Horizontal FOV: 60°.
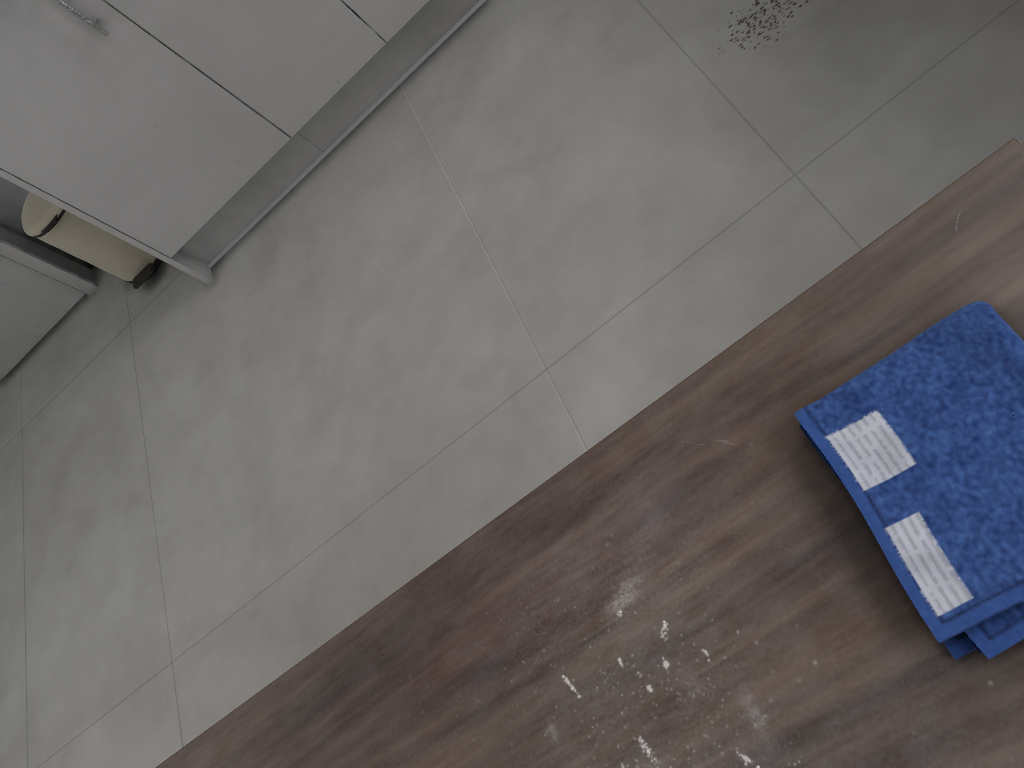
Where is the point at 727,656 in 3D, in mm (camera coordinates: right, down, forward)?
(155, 195, 633)

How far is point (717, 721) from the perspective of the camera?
621 mm

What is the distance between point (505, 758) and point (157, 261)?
8.338 feet

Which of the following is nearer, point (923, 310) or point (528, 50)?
point (923, 310)

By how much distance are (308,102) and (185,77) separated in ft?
1.021

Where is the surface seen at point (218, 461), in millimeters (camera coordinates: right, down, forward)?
(-775, 205, 2330)

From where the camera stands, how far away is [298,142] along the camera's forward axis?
2483 millimetres

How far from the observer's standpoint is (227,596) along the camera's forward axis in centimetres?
212.1

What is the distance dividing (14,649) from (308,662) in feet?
7.176

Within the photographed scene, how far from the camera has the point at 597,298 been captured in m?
1.787

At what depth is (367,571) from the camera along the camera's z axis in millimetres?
1888

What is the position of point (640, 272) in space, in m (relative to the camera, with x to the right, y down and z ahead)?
(0.255, -0.221, 1.747)

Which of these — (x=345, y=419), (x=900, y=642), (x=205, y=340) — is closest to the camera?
(x=900, y=642)

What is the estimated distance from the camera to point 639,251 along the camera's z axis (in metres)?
1.767

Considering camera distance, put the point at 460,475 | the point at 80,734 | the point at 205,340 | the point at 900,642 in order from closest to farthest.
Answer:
1. the point at 900,642
2. the point at 460,475
3. the point at 80,734
4. the point at 205,340

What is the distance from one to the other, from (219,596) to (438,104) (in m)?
1.365

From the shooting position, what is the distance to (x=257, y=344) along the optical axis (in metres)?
2.413

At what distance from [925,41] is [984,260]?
114.3 cm

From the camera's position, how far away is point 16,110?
2.084 metres

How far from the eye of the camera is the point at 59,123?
84.35 inches

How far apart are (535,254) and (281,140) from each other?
0.897m

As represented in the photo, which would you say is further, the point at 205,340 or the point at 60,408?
the point at 60,408

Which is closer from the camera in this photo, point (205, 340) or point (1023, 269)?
point (1023, 269)
